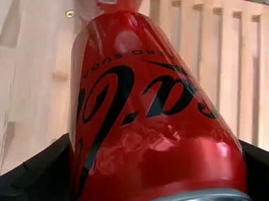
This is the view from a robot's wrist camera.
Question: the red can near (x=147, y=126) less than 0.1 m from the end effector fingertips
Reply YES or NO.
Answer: YES.

